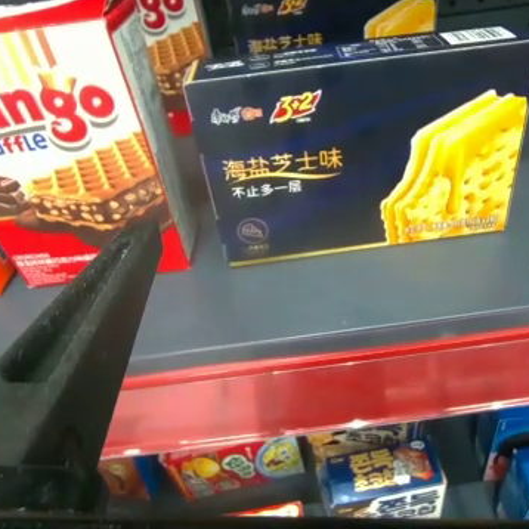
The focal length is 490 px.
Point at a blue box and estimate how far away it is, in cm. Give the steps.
Location: (361, 151)
Opposite edges: (202, 167), (526, 123)
Span in pixels = sqrt((526 - 202)^2 + (167 - 123)^2) = 327 px
Real span ≈ 14.9 cm
Distance from the camera = focal length * real span / span in pixels = 490 * 14.9 / 327 = 22.3 cm
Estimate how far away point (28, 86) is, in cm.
18.6
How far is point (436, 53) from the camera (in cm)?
19.9
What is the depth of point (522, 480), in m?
0.453
